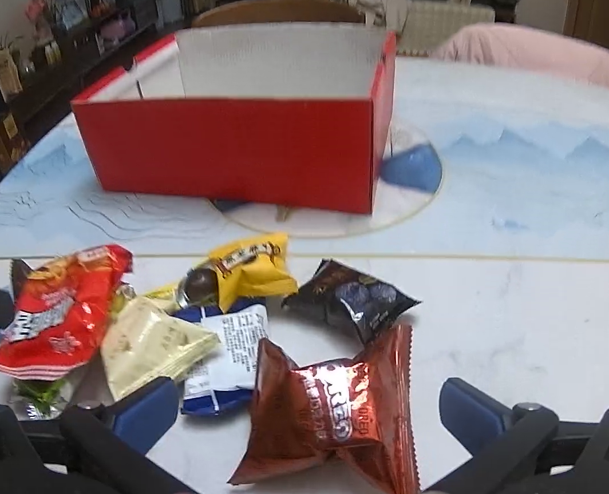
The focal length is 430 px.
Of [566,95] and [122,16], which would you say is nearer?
[566,95]

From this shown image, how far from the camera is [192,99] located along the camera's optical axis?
309 mm

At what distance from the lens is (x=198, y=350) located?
0.235 m

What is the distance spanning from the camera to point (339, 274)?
27.7 cm

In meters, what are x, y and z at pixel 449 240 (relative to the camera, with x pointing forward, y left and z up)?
(0.330, -0.116, 0.006)

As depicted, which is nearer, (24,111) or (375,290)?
(375,290)

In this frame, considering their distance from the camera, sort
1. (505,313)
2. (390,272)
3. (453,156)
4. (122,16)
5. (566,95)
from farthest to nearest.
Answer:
(122,16) > (566,95) > (453,156) > (390,272) > (505,313)

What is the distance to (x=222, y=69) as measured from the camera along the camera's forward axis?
0.508 m

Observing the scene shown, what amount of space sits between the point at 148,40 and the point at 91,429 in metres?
4.472

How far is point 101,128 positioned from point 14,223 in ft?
0.539

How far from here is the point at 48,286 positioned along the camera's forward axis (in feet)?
0.822

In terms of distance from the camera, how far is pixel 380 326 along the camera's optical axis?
9.72 inches

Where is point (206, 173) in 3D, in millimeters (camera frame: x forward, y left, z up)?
(366, 86, 65)

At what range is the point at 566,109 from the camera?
520mm

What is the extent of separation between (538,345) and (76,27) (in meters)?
3.755

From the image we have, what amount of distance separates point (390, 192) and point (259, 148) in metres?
0.126

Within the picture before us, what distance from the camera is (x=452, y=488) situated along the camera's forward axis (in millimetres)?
57

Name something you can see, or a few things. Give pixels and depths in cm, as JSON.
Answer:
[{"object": "dark label", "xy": [352, 298], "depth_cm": 25.6}, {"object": "pale blue mountain-print mat", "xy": [521, 167], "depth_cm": 40.7}, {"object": "white marbled counter", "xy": [578, 327], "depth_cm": 25.8}]
